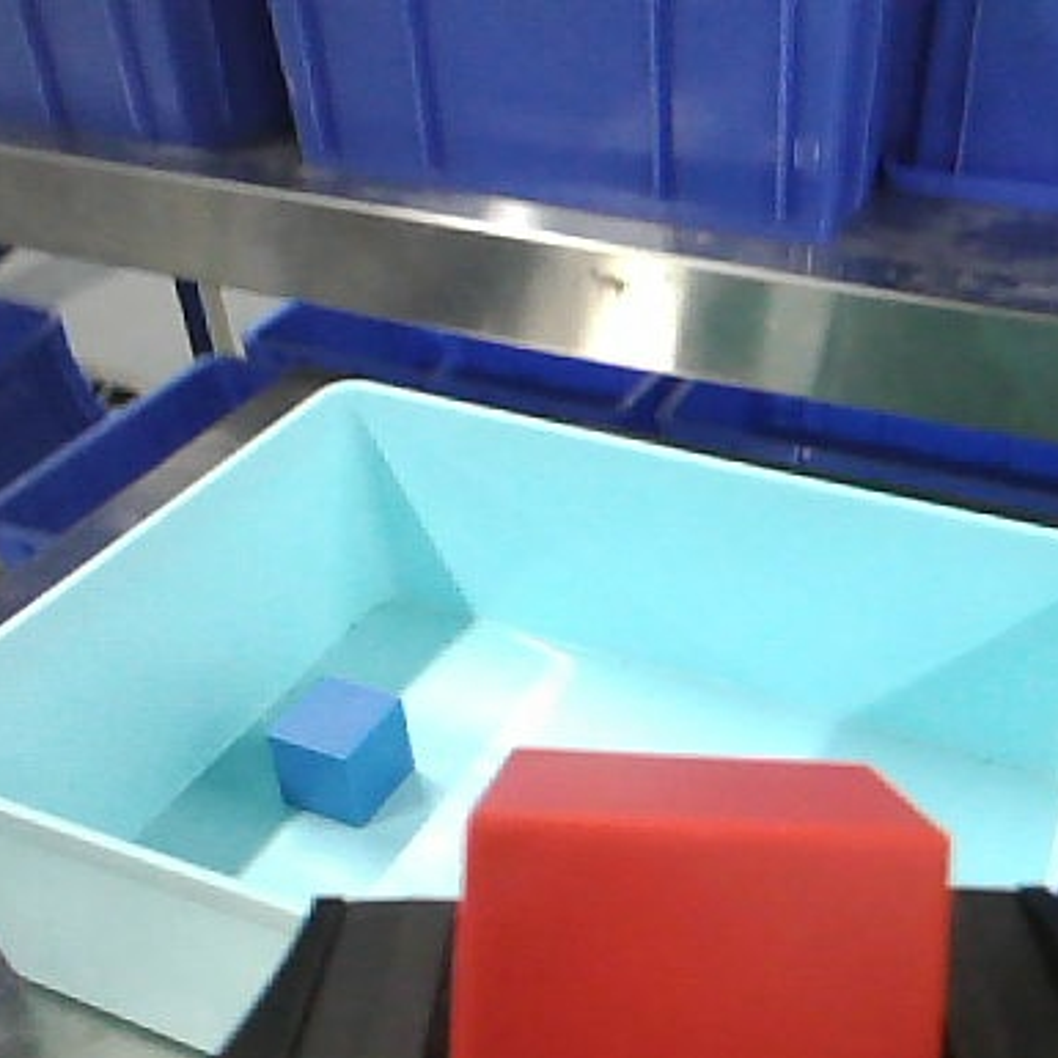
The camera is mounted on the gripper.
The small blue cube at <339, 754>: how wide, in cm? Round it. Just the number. 6
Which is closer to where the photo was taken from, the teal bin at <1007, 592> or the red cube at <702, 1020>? red cube
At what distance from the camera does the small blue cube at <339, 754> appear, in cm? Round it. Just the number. 47
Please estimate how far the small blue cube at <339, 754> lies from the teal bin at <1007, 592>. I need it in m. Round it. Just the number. 0.24
